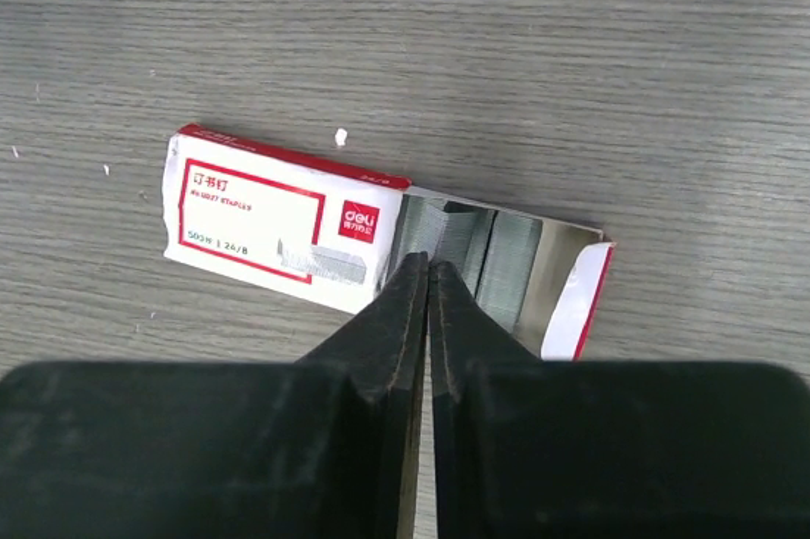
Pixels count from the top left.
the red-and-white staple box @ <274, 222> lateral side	left
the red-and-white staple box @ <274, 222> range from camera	15.7 cm
